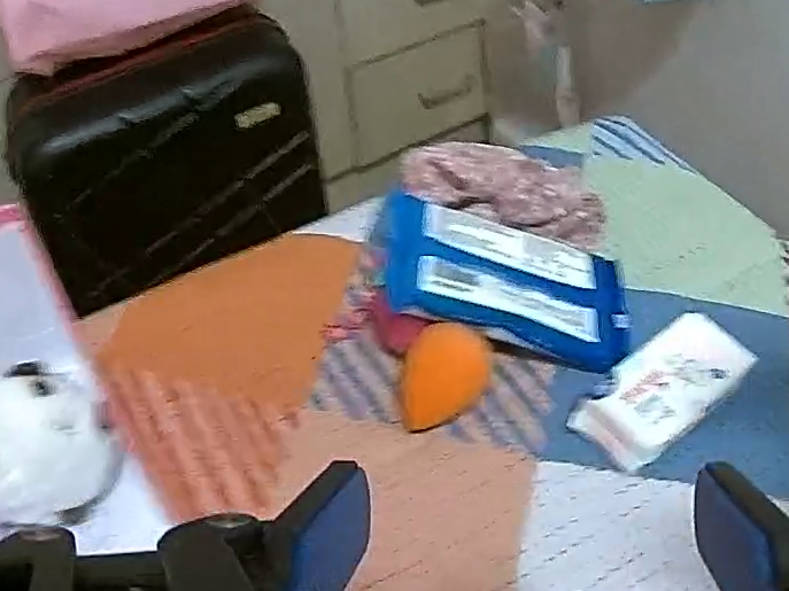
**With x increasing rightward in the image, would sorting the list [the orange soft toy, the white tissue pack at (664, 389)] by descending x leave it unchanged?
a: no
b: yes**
a

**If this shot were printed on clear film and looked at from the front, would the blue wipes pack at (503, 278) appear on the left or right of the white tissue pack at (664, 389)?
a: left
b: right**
a

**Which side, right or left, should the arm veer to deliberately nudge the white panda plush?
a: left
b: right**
a

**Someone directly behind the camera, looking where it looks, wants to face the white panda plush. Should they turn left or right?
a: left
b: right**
a

